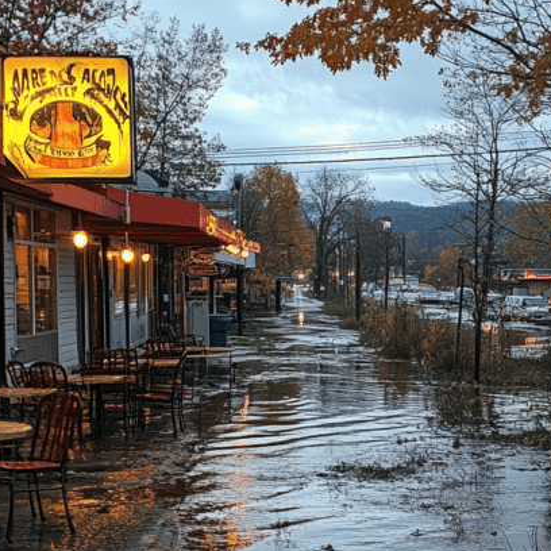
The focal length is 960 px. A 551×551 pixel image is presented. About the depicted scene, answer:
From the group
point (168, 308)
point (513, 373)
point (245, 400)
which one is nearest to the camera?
point (245, 400)

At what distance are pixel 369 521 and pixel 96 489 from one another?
9.17 feet

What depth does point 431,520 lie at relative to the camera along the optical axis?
799cm

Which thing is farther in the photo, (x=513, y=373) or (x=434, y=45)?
(x=513, y=373)

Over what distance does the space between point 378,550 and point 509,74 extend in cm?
762

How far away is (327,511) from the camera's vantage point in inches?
327

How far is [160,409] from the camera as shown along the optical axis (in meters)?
15.5

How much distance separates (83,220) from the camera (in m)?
16.4

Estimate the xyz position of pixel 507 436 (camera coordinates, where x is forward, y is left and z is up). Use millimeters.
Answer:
(12337, -2980, -2077)

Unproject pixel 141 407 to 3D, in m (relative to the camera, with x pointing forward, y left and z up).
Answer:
(12.80, 1.80, -1.76)

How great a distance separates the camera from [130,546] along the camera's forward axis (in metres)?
7.10

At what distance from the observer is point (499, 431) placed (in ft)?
42.6

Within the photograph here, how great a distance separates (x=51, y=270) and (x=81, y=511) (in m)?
7.55

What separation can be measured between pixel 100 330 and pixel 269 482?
33.4 feet

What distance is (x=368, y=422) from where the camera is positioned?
13838mm

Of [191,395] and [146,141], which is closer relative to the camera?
[191,395]

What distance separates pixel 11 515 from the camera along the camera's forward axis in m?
7.19

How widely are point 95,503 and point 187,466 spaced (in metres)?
1.89

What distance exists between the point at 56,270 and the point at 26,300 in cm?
193

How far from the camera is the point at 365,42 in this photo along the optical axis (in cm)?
1207

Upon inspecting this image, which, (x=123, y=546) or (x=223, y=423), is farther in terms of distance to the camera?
(x=223, y=423)

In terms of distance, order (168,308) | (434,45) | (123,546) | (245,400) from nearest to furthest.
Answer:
(123,546) → (434,45) → (245,400) → (168,308)

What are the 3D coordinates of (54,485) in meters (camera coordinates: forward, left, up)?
(9.31, 2.17, -2.06)
